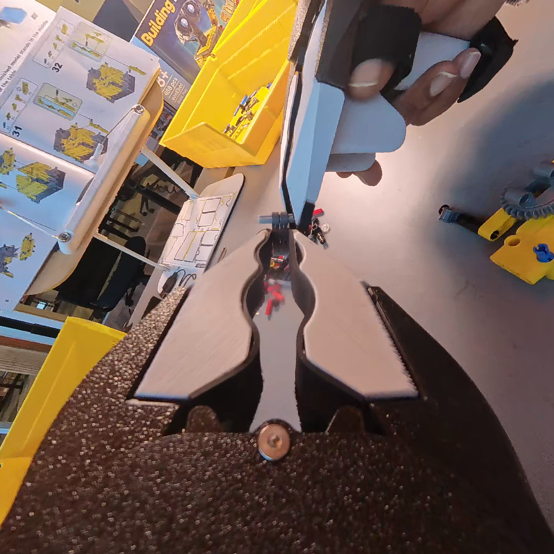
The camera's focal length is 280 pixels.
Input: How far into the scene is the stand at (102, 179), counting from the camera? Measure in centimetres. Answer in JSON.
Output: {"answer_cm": 33.8}
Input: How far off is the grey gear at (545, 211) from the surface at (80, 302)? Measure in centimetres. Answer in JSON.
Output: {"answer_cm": 233.8}
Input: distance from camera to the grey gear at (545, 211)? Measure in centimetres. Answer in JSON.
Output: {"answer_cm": 12.8}
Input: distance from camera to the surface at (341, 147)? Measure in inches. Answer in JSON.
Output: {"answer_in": 5.4}
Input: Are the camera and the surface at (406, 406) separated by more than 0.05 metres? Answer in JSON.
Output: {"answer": true}
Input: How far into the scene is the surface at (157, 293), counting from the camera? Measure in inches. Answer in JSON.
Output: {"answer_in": 20.8}
